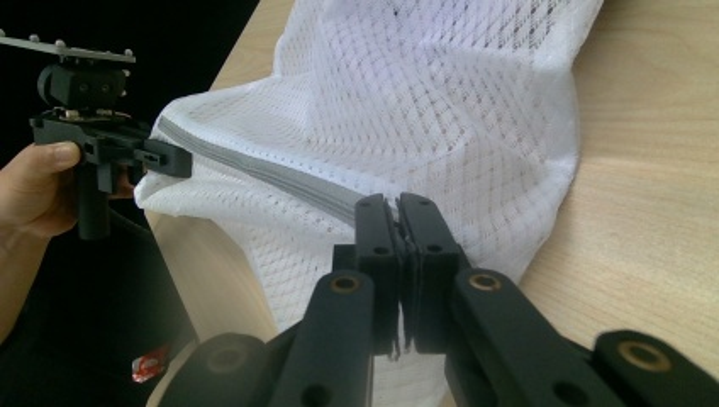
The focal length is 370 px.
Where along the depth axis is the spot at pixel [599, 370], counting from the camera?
I'd estimate 5.4 cm.
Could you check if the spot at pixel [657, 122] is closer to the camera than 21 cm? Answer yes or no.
Yes.
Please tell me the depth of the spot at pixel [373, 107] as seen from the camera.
About 17.8 cm from the camera.
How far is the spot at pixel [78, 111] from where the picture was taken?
Estimated at 28.8 cm.
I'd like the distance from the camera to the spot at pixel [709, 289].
It's about 10.6 cm away.
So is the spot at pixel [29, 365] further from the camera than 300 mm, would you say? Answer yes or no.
Yes.
